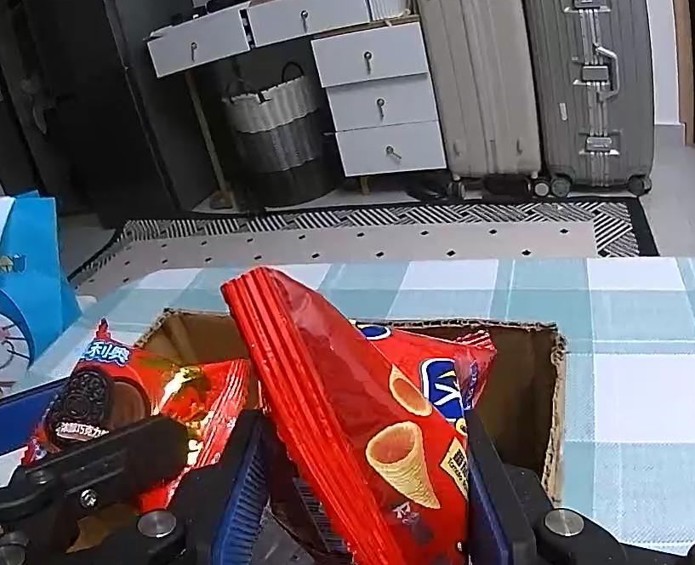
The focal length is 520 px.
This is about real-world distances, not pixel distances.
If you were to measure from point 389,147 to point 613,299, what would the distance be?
56.77 inches

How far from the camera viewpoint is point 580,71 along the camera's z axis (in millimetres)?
1315

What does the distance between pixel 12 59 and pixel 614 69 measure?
9.281ft

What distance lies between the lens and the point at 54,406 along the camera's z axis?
15.6 centimetres

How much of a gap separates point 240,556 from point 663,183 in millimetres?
1826

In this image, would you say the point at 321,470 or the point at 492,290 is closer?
the point at 321,470

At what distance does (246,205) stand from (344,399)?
2.013 m

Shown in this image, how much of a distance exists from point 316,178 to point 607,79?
108.4cm

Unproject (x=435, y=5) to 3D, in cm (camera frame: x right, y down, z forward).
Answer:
(25.6, -81.7, 137.5)

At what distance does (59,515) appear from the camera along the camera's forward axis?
0.093m

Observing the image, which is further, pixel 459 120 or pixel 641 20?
pixel 459 120

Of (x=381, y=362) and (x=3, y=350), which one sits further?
(x=3, y=350)

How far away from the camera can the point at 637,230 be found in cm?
125.8

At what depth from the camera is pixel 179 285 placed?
52.3 cm

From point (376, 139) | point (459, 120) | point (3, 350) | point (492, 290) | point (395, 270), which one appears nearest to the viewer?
point (492, 290)

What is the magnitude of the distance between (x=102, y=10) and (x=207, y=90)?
0.579 meters

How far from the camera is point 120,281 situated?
1791mm

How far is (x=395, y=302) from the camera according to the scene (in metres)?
0.395

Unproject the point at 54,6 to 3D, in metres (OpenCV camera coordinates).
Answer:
(-1.299, -1.226, 1.812)

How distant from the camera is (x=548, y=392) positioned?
176 millimetres

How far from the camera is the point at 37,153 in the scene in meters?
2.535

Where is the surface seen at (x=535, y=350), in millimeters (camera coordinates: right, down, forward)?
(69, 25, 184)

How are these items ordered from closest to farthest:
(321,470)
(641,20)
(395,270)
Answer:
1. (321,470)
2. (395,270)
3. (641,20)
